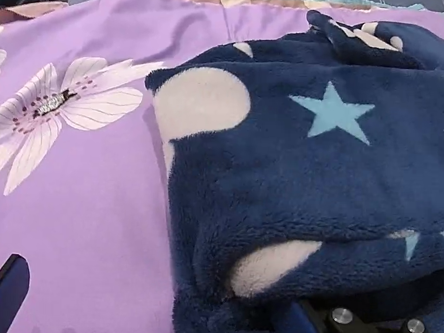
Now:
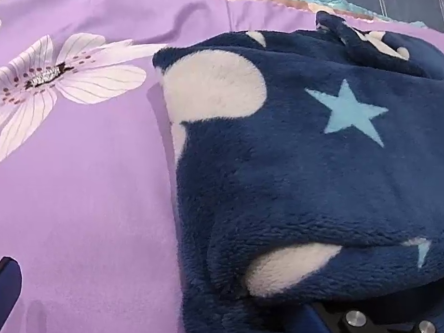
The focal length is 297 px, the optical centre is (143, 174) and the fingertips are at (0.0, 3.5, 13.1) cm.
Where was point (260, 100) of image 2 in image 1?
[244, 112]
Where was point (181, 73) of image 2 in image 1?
[169, 94]
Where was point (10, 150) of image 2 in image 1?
[21, 178]
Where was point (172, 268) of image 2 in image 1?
[167, 280]
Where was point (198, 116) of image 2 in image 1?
[185, 133]
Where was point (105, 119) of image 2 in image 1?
[106, 143]
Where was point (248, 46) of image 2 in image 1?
[233, 59]
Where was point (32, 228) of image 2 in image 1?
[41, 250]
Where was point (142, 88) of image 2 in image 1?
[139, 110]
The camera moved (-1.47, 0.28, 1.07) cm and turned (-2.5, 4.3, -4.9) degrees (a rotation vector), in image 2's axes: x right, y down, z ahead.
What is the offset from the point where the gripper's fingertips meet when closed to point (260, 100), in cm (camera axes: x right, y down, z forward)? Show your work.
Match in image 1: (244, 112)
Lens distortion: too large to triangulate
Estimated depth ≈ 13.9 cm
Right of the camera ≈ 5.9 cm
Down from the camera ≈ -3.7 cm
From the fingertips = (right, down, depth) - fingertips = (5.9, -3.7, 13.9) - (0.0, 3.5, 13.1) = (5.9, -7.2, 0.8) cm
Between the fingers? no
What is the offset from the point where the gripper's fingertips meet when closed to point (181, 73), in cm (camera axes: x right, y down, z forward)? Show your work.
Match in image 1: (169, 94)
Lens distortion: small
Without the rotation = (169, 94) rotated by (2.5, -4.3, 4.9) degrees = (154, 82)
Parallax in x = 154 - 181 = -27 px
Pixels from centre = 154 - 143 = 11 px
Depth = (focal length · move right - pixels from centre · move ahead) / parallax = (297 · (-1.47) - 11 · 1.07) / (-27) = (-436.59 - 11.77) / (-27) = -448.36 / (-27) = 16.6 cm
Right of the camera ≈ 2.2 cm
Down from the camera ≈ -5.9 cm
From the fingertips = (right, down, depth) - fingertips = (2.2, -5.9, 16.6) - (0.0, 3.5, 13.1) = (2.2, -9.4, 3.5) cm
Between the fingers? no
